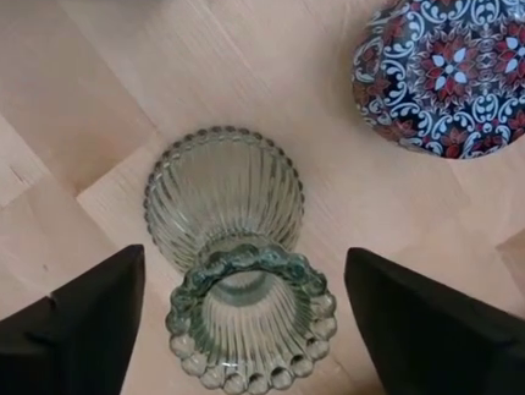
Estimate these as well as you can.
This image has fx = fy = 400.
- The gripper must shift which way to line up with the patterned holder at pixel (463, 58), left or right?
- Right.
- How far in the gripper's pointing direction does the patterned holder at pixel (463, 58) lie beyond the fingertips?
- 33 mm.
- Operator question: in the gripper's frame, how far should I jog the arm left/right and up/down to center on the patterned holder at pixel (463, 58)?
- 67 mm to the right, 54 mm up.
